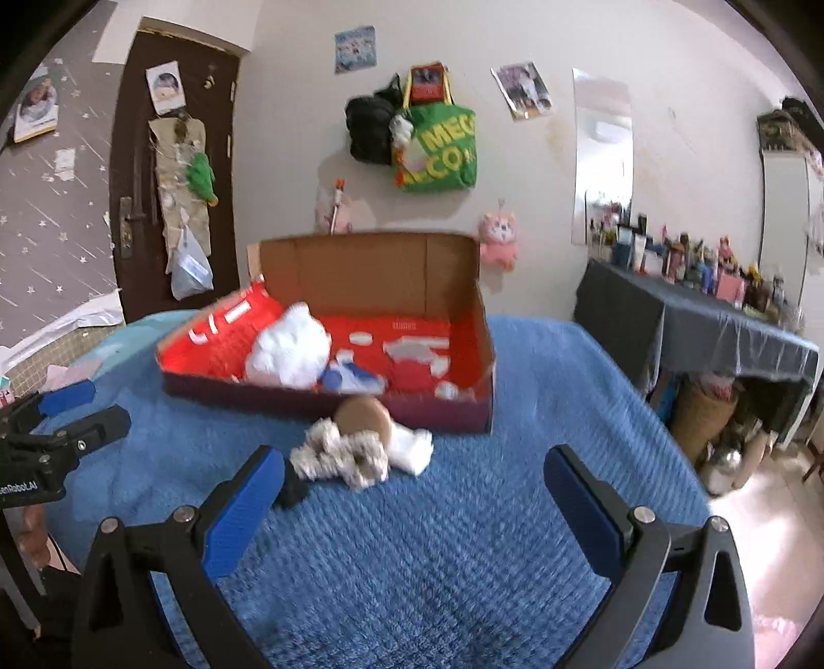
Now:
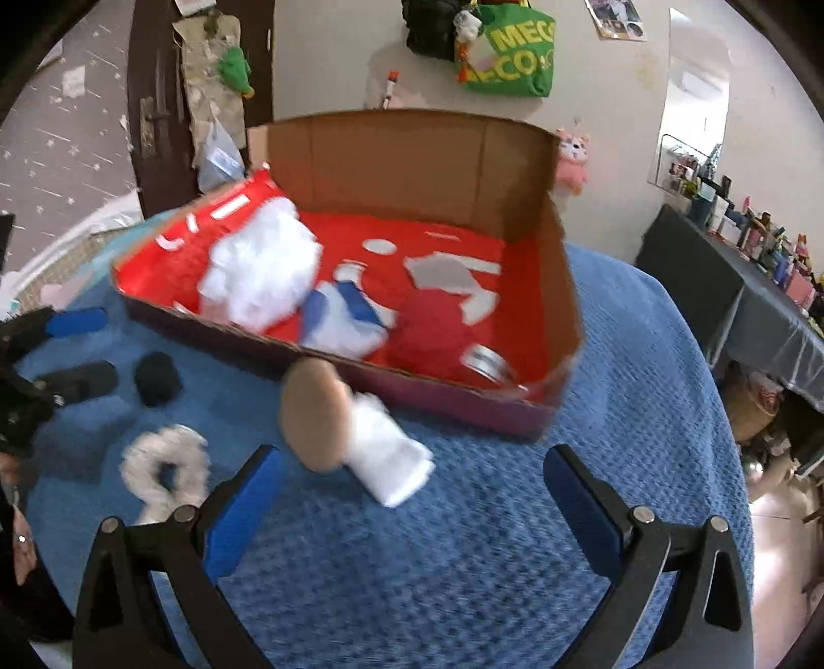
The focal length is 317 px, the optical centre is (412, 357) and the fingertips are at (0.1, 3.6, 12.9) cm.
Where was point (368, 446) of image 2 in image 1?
[397, 440]
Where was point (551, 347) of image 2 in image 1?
[482, 366]
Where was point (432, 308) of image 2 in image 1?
[408, 371]
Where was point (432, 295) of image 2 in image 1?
[406, 364]
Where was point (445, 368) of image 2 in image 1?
[427, 392]
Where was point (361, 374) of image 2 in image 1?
[384, 401]
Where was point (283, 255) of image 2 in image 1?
[311, 342]
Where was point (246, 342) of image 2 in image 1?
[299, 396]
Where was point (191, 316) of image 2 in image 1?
[249, 383]
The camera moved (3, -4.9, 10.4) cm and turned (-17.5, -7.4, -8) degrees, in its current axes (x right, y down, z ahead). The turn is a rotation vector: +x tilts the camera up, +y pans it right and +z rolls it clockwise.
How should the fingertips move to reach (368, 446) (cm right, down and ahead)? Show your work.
Same point in image 1: (397, 440)
Lens distortion: small
Without the rotation = (397, 440) rotated by (17.5, 7.4, 8) degrees = (434, 342)
Shift in y = 342 − 446 = -104 px
Pixels from centre = 342 − 357 = -15 px
Depth = (focal length × move down − pixels from centre × move ahead) ÷ shift = (317 × (-4.9) − (-15) × 10.4) ÷ (-104) = (-1553.3 − (-156)) ÷ (-104) = -1397.3 ÷ (-104) = 13.4 cm
Right of the camera = (x − centre x) × depth ÷ focal length = (368 − 412) × 13.4 ÷ 317 = -1.9 cm
Down from the camera = (y − centre y) × depth ÷ focal length = (446 − 357) × 13.4 ÷ 317 = 3.8 cm
Offset = (right, down, depth) − fingertips = (-1.9, 3.8, 13.4) − (0.1, 3.6, 12.9) = (-2.0, 0.2, 0.5) cm
Would closing now pinch that exact spot? maybe
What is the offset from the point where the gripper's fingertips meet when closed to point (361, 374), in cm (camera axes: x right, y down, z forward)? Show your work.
Same point in image 1: (384, 401)
Lens distortion: small
Without the rotation = (384, 401) rotated by (17.5, 7.4, 8) degrees = (426, 302)
Shift in y = 302 − 374 = -72 px
Pixels from centre = 302 − 357 = -55 px
Depth = (focal length × move down − pixels from centre × move ahead) ÷ shift = (317 × (-4.9) − (-55) × 10.4) ÷ (-72) = (-1553.3 − (-572)) ÷ (-72) = -981.3 ÷ (-72) = 13.6 cm
Right of the camera = (x − centre x) × depth ÷ focal length = (361 − 412) × 13.6 ÷ 317 = -2.2 cm
Down from the camera = (y − centre y) × depth ÷ focal length = (374 − 357) × 13.6 ÷ 317 = 0.7 cm
Offset = (right, down, depth) − fingertips = (-2.2, 0.7, 13.6) − (0.1, 3.6, 12.9) = (-2.3, -2.9, 0.7) cm
Would closing now pinch that exact spot? no
